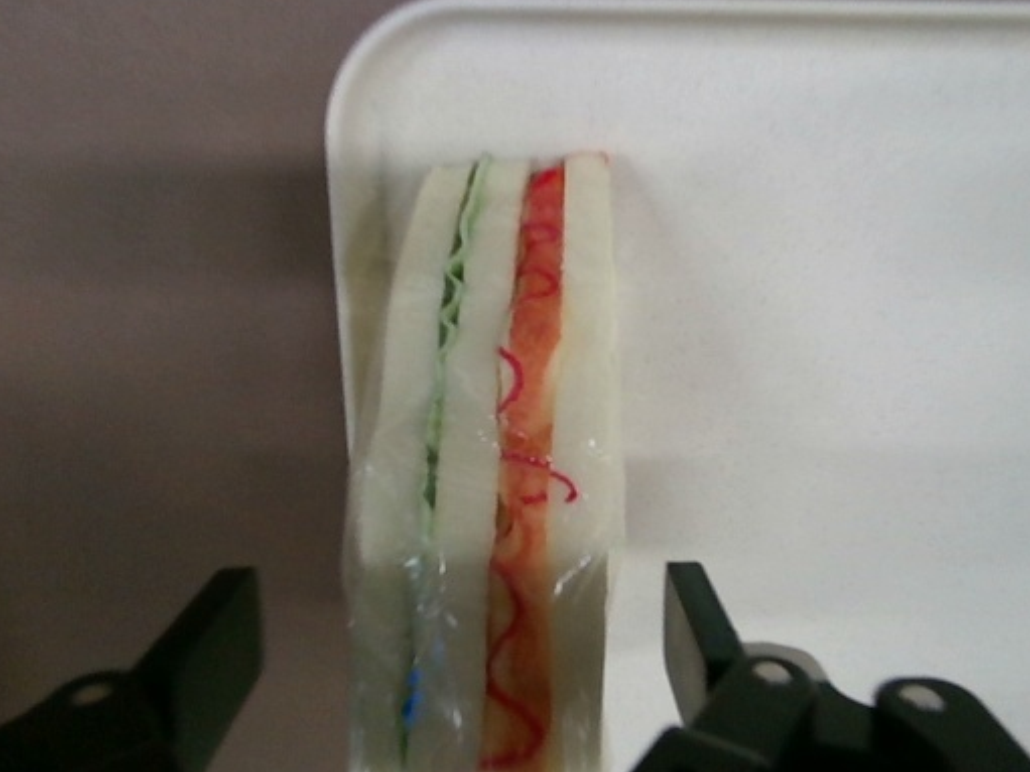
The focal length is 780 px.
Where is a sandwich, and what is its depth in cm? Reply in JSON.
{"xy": [492, 492], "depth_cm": 14.2}
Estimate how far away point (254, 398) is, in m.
0.23
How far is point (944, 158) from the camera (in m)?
0.20
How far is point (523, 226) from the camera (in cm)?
18.7
